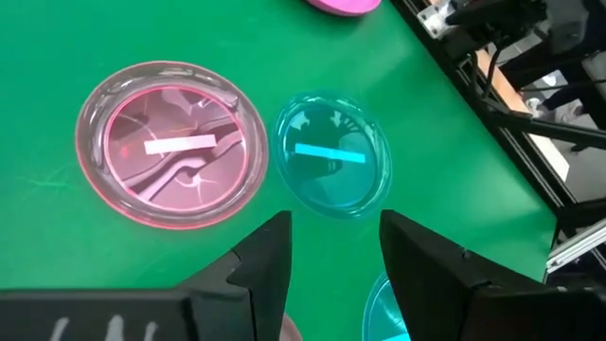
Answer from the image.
[request] Please estimate how far point (549, 257) lies from the cyan plate seen at (333, 165). I need it in cm. No need to be exact.
[reply] ~42 centimetres
[request] Please estimate how far the pink plate seen at (172, 142) lies from point (76, 20). I need it in cm. No need to be exact.
[reply] ~14 centimetres
[request] Please estimate how far point (88, 130) lies from point (382, 291). I need it in cm. No need to be exact.
[reply] ~31 centimetres
[request] Please estimate how far point (17, 224) lies from point (438, 155). I need it in cm. No need to be exact.
[reply] ~46 centimetres
[request] In this photo, does the cyan plate seen at (333, 165) lie less than 20 centimetres from the point the shot was taken from?
[reply] no
